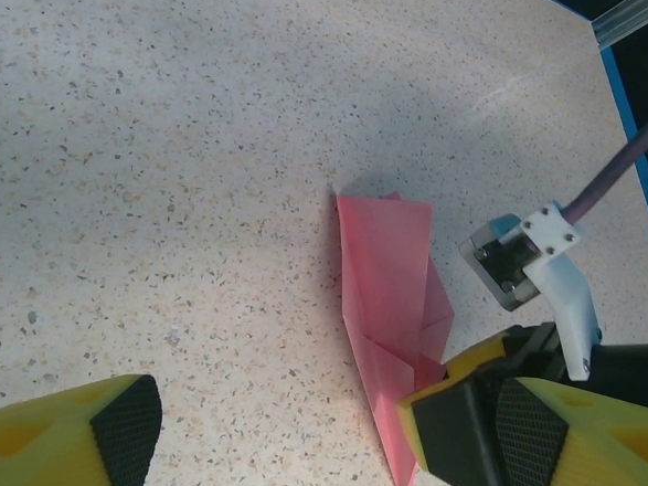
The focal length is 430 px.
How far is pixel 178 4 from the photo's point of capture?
277 mm

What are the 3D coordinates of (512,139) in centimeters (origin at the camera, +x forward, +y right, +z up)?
(45.2, 19.9, 10.9)

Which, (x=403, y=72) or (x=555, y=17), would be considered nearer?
(x=403, y=72)

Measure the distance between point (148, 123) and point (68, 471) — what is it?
0.22 meters

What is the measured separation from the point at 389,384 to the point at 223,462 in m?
0.10

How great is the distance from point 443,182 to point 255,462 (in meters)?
0.26

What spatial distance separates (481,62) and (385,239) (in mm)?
289

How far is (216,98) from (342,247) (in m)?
0.13

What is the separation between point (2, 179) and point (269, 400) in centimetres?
17.6

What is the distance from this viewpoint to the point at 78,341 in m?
0.20

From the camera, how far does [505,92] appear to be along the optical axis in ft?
1.54

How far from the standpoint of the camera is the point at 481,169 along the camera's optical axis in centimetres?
40.8

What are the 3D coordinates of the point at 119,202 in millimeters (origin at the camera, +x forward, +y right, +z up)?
(227, -109, 21)

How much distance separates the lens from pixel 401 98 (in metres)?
0.37

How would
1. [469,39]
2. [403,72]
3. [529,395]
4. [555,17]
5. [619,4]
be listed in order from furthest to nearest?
1. [619,4]
2. [555,17]
3. [469,39]
4. [403,72]
5. [529,395]

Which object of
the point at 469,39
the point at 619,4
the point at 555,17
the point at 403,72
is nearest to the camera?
the point at 403,72

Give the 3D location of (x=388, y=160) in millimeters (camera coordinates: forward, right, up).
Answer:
(343, 51, 66)

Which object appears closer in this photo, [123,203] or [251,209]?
[123,203]

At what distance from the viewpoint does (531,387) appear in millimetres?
82

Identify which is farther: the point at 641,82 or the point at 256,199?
the point at 641,82

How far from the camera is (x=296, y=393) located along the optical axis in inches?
9.93

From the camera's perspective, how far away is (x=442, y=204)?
36.4 cm

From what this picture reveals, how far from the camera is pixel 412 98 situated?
0.38m
